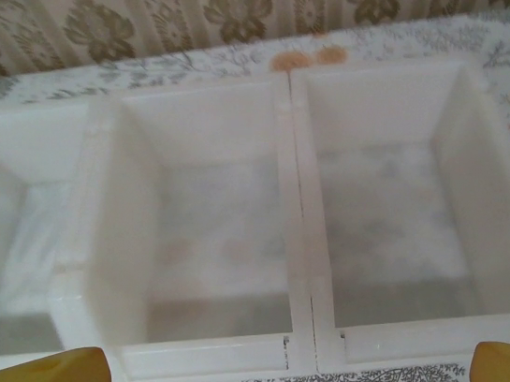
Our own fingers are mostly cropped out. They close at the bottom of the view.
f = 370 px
to reach the white three-compartment plastic tray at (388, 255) do the jaws go right? (Y/N)
Y
Compute the depth of the white three-compartment plastic tray in camera coordinates.
~25.6 cm
